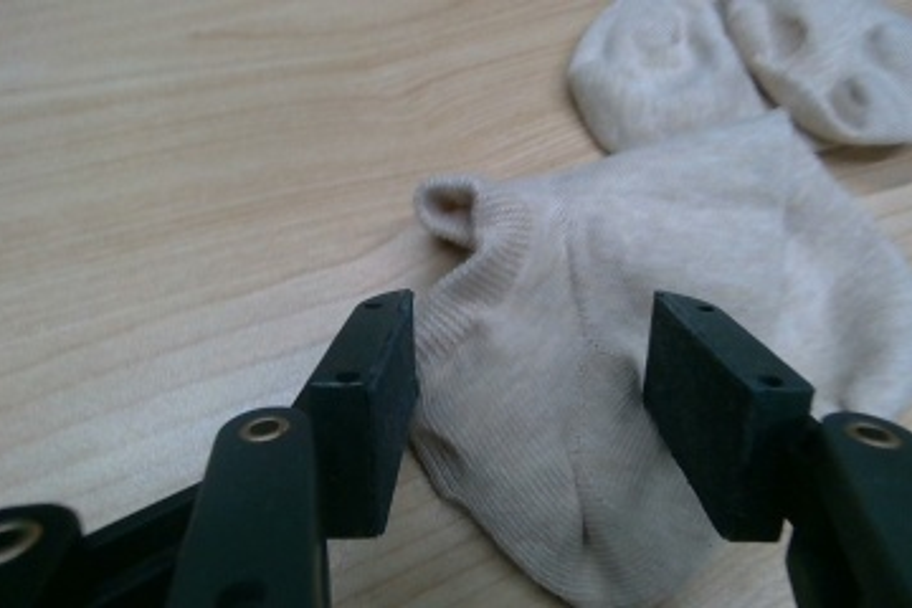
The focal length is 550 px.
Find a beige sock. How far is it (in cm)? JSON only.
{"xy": [659, 82], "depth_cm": 15.3}
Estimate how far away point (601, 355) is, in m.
0.10
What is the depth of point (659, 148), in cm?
12.9
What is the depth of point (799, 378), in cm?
7.0
